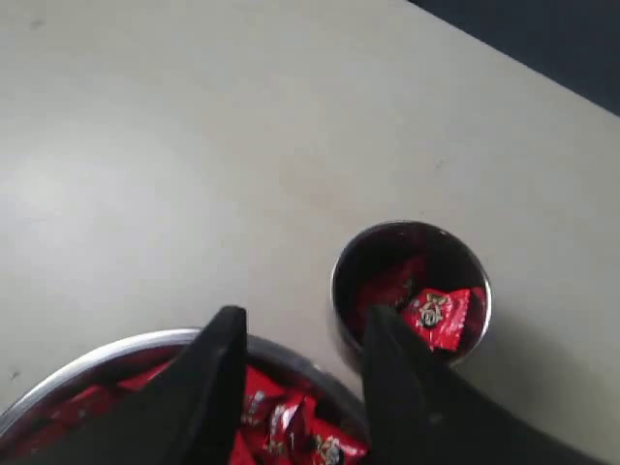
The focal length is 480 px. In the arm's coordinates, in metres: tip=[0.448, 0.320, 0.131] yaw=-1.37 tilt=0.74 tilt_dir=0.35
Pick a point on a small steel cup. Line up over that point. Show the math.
Small steel cup: pixel (384, 244)
Where the gripper would land: (338, 373)
Gap right in the picture ≈ 0.025 m
Gap up in the picture ≈ 0.053 m
Picture right, in the arm's axes = (cos(yaw), sin(yaw)) = (cos(-1.37), sin(-1.37)) = (0.199, -0.980)
Picture up, in the arm's axes = (-sin(yaw), cos(yaw)) = (0.980, 0.199)
Move = gap right × picture right + gap up × picture up = 0.025 × (0.199, -0.980) + 0.053 × (0.980, 0.199) = (0.057, -0.014) m
Goal = tip + move = (0.448, 0.320) + (0.057, -0.014) = (0.505, 0.306) m
Length of the move = √(0.057² + (-0.014)²) = 0.059 m
Lined up to begin with (within 0.02 m)? 0.059 ≥ 0.02, so no
